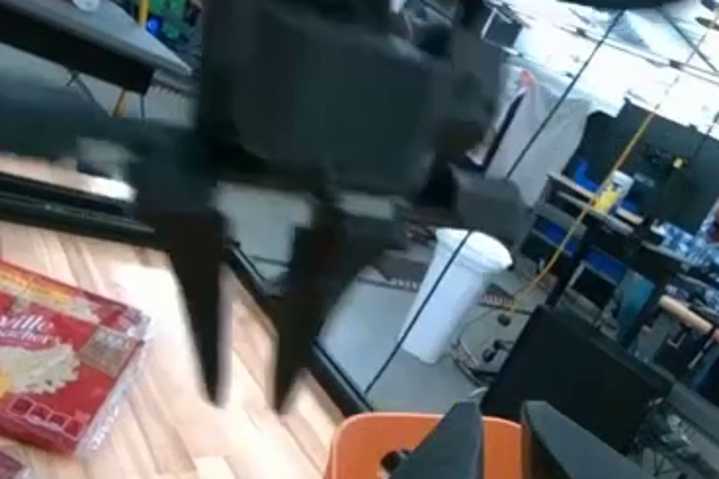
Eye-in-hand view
If the end effector travels 20 in straight along where it's pointed, does it stop short of the popcorn bag @ column 18, row 364? Yes or no? -> no
Which way should the end effector shift to line up with the popcorn bag @ column 18, row 364, left or right? Tell me briefly. -> Left!
